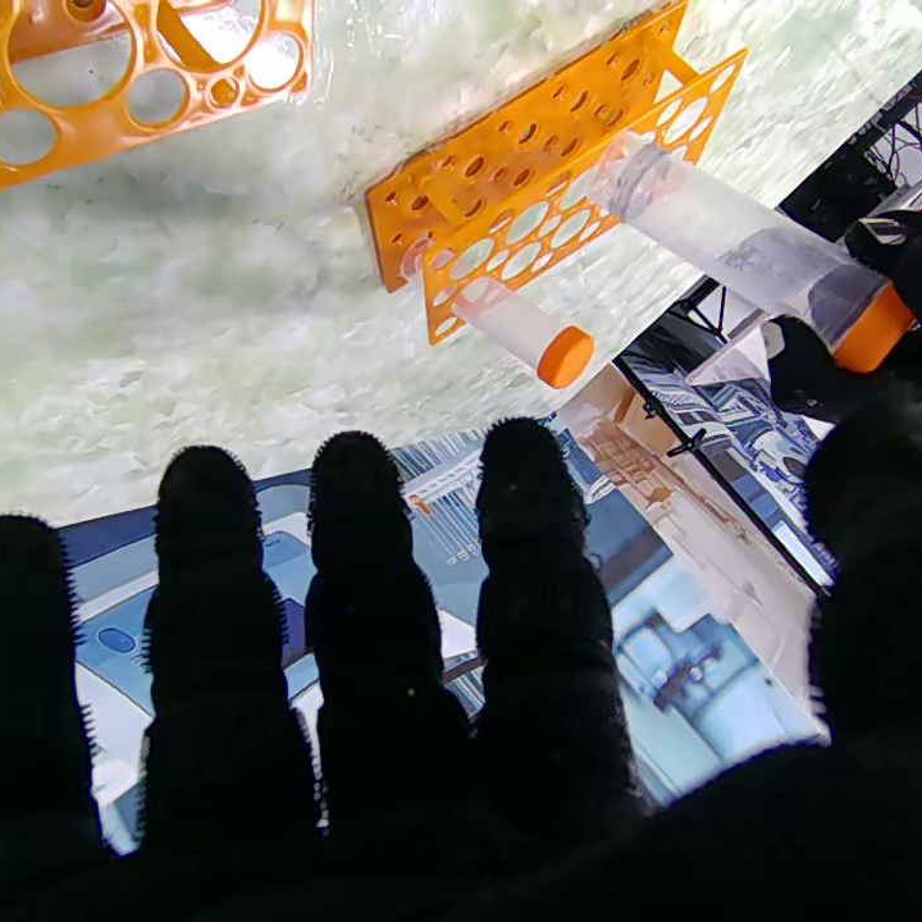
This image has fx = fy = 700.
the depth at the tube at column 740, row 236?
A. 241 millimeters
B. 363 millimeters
A

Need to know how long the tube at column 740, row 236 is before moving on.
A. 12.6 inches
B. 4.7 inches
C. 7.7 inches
B

